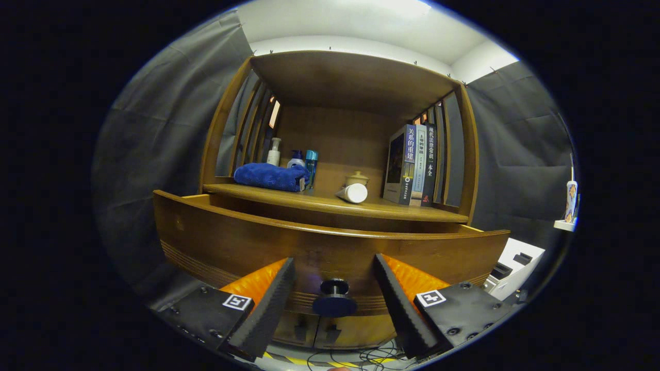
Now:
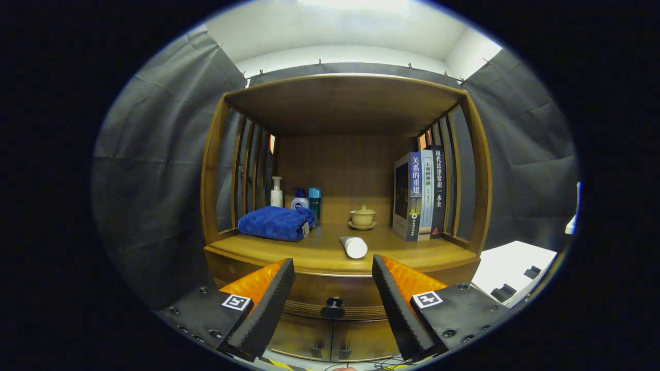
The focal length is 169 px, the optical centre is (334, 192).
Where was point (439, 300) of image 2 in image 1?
on the gripper
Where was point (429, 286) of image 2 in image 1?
on the gripper
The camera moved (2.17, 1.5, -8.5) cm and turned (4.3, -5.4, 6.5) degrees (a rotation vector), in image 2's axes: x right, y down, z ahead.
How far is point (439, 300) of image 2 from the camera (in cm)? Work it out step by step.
Match in image 1: it moves with the camera, so can't triangulate
Estimated depth ~ 5.6 cm
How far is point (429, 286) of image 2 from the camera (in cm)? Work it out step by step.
Match in image 1: it moves with the camera, so can't triangulate
Estimated depth ~ 7.8 cm
